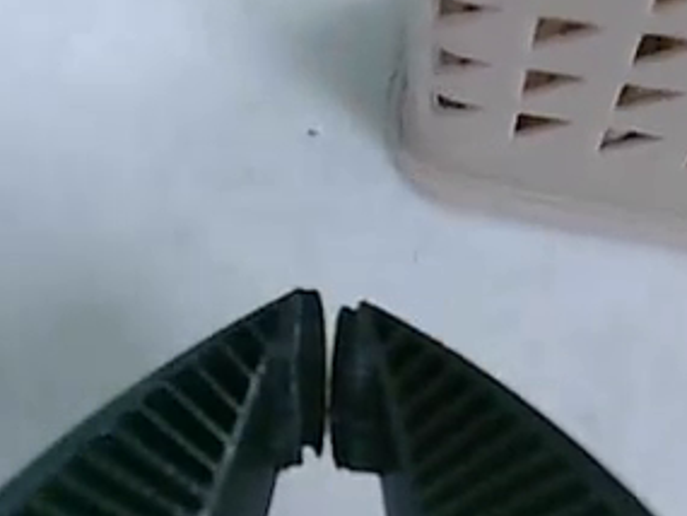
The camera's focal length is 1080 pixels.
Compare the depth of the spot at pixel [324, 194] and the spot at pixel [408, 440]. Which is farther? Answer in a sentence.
I think the spot at pixel [324, 194].
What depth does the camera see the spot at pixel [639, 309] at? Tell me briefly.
Roughly 22.5 cm.
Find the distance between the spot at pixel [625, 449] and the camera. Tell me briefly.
Somewhere near 21.3 cm.
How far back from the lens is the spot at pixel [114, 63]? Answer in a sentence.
That's 25.8 cm.
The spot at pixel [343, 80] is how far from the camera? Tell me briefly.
25.4 cm or so.
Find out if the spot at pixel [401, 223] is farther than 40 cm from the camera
No
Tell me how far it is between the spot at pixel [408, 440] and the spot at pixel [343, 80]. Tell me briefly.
Close to 15.5 cm.
